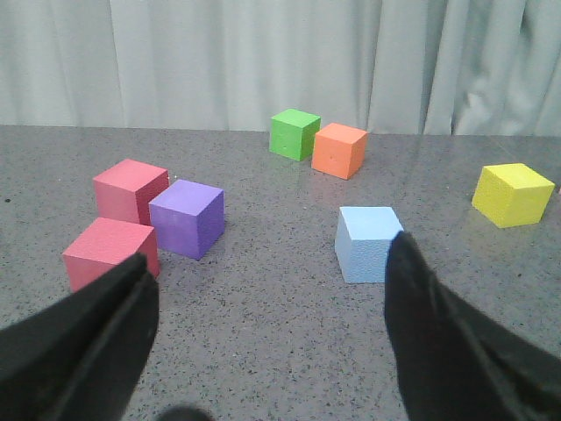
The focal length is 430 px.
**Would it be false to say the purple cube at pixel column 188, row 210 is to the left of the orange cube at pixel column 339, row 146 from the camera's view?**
no

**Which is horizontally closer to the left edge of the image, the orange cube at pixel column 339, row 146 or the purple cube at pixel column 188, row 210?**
the purple cube

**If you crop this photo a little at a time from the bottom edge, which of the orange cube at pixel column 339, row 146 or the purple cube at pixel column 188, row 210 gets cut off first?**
the purple cube

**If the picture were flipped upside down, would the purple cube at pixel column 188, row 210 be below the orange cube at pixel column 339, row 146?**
no

